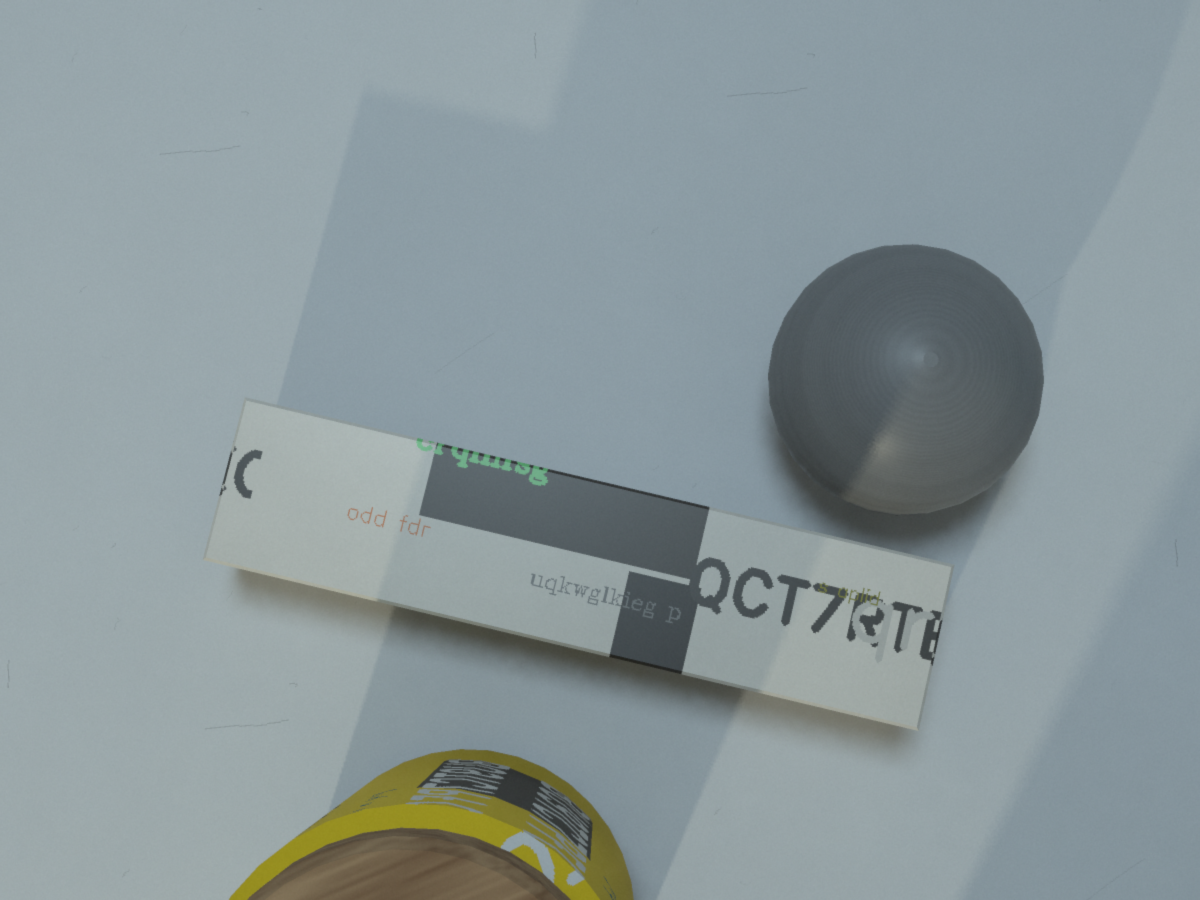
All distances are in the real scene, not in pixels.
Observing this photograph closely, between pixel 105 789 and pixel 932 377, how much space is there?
237 mm

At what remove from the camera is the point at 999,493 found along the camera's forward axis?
433 millimetres

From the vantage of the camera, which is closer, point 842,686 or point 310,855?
point 310,855

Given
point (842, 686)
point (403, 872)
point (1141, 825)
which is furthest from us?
point (1141, 825)

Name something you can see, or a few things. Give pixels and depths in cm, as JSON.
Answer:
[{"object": "box", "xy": [580, 563], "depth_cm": 39.5}]

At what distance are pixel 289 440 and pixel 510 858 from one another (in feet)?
0.472

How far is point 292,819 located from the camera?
0.425 m

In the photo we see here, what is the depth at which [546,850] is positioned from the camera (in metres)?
0.304

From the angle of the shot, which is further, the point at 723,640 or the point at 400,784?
the point at 723,640

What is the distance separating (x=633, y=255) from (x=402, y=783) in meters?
0.162

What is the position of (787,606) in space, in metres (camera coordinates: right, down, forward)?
(0.045, 0.038, 0.394)

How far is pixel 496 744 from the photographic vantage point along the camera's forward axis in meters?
0.427

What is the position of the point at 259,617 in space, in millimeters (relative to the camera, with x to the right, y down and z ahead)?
(-90, 44, 430)

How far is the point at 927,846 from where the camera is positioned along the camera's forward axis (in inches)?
16.69

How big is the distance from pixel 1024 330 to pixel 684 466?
0.322 ft

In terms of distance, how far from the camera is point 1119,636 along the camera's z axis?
42.9 cm

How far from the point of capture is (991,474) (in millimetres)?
386

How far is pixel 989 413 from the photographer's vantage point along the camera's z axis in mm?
373
